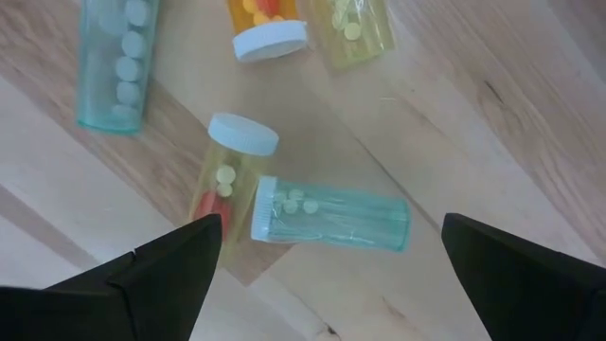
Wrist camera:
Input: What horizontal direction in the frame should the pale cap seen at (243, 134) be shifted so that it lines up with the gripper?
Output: Right
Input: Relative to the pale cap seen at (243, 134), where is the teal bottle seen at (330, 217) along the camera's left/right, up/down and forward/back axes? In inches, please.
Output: Right 1.3 in / down 1.3 in / forward 0.7 in
